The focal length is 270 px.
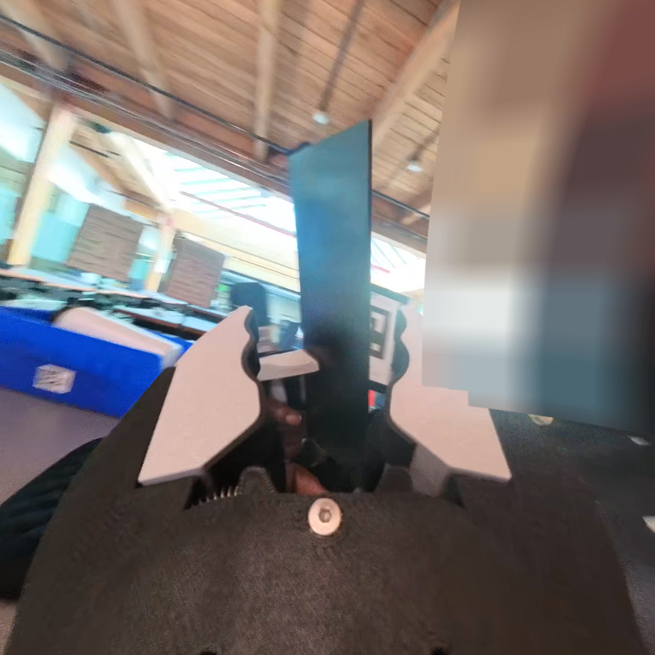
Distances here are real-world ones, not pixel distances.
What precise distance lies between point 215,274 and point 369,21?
2.468m

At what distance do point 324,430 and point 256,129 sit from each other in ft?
15.175

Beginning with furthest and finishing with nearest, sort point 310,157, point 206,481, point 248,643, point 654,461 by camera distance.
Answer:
point 654,461 > point 310,157 > point 206,481 > point 248,643

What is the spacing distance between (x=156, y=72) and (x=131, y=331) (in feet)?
13.622

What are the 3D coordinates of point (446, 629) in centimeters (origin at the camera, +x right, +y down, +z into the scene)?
(1.6, 4.2, 3.8)

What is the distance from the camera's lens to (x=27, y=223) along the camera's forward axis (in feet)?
11.265

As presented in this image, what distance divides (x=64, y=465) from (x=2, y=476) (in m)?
0.047

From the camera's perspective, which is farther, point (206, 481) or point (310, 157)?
point (310, 157)

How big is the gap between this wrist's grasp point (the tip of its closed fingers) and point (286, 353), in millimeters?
69

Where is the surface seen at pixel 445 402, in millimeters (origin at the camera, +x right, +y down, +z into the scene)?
(33, 21, 77)

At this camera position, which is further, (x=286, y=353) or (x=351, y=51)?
(x=351, y=51)

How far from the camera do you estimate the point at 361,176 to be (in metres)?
0.127

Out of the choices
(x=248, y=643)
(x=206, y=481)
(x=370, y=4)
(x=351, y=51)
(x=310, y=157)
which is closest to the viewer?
(x=248, y=643)

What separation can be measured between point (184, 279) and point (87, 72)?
168.59 inches

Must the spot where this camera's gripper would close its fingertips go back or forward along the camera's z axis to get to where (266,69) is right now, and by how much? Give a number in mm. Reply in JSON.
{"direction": "forward", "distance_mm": 2438}

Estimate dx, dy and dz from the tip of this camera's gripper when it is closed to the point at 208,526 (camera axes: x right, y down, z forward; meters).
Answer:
(-0.020, 0.045, -0.095)

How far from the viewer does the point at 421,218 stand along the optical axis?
182.18 inches

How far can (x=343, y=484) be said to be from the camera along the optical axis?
21.7 centimetres

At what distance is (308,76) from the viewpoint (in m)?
2.822

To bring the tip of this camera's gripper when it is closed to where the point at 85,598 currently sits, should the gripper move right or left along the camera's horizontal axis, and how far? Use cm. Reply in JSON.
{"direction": "left", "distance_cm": 3.7}

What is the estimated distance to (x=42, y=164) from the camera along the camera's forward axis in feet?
11.326

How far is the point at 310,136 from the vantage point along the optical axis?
11.939 ft

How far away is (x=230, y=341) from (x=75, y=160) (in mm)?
7240

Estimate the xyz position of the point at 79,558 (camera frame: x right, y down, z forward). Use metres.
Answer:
(-0.043, 0.040, 0.048)

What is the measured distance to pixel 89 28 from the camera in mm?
2972

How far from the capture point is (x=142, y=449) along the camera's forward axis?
0.065 m

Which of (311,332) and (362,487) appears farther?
(362,487)
